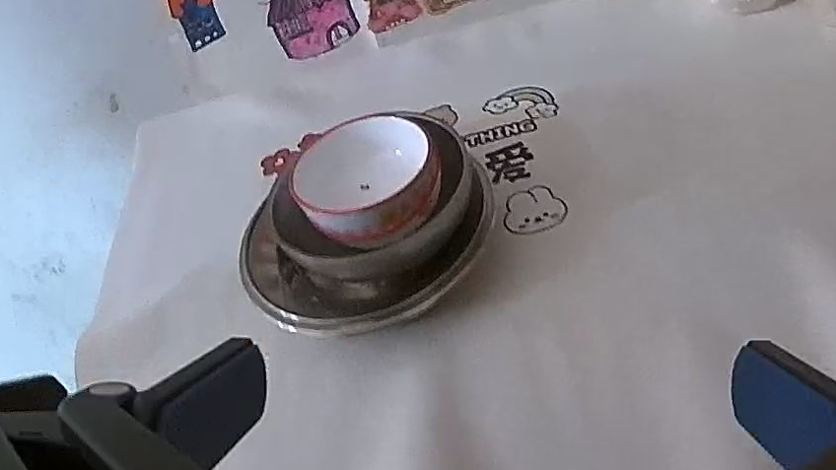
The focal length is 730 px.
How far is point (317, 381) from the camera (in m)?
0.407
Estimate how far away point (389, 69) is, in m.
0.654
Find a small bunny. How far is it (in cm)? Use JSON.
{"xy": [535, 213], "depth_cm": 47.9}
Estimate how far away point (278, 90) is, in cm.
66.9
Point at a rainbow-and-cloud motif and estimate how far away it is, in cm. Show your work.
Pixel: (521, 102)
Endpoints: (489, 99), (556, 102)
Size in the image = √((556 - 489)² + (102 - 99)²) = 67 px
Actual size ≈ 5.5 cm
Depth = focal length · actual size / size in the image = 730 · 5.5 / 67 = 59.9 cm
